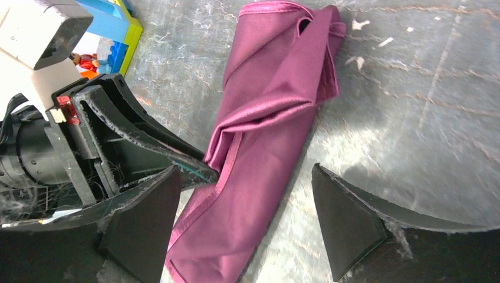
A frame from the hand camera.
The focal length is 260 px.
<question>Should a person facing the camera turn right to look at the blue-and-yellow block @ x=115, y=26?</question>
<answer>Yes</answer>
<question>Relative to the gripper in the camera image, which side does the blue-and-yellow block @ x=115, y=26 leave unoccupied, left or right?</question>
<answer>Right</answer>
